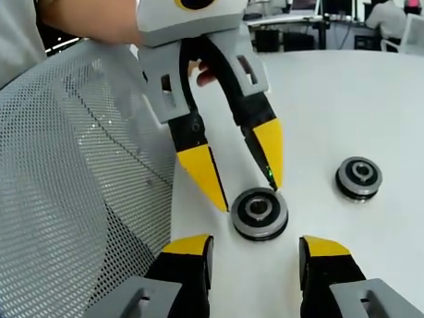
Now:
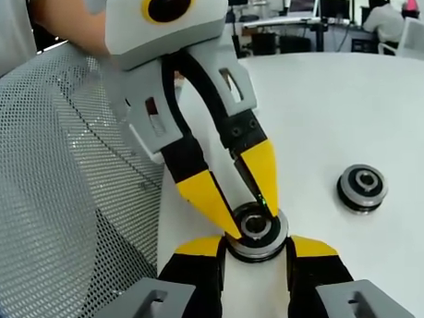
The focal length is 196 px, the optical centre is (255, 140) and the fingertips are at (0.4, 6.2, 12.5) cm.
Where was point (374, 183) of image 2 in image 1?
[369, 174]
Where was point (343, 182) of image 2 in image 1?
[340, 172]
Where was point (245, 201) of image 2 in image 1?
[251, 186]
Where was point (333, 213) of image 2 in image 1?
[331, 199]
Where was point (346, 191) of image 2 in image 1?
[344, 181]
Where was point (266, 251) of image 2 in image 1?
[267, 230]
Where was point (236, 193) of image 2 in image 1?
[242, 175]
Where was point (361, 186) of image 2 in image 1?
[357, 176]
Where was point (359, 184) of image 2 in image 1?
[356, 174]
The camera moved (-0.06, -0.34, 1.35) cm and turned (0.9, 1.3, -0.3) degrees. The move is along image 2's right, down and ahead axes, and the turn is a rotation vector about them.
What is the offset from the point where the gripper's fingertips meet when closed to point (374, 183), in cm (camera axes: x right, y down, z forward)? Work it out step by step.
Same point in image 1: (369, 174)
Lens distortion: too large to triangulate
Estimated depth: about 13.2 cm
Right of the camera: about 9.4 cm
Down from the camera: about 3.4 cm
From the fingertips = (right, down, depth) - fingertips = (9.4, 3.4, 13.2) - (0.4, 6.2, 12.5) = (9.0, -2.8, 0.7) cm
Between the fingers? no
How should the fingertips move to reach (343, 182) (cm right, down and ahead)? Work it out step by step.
Same point in image 1: (340, 172)
Lens distortion: too large to triangulate
Estimated depth: about 14.1 cm
Right of the camera: about 6.9 cm
Down from the camera: about 3.3 cm
From the fingertips = (right, down, depth) - fingertips = (6.9, 3.3, 14.1) - (0.4, 6.2, 12.5) = (6.5, -2.9, 1.6) cm
Between the fingers? no
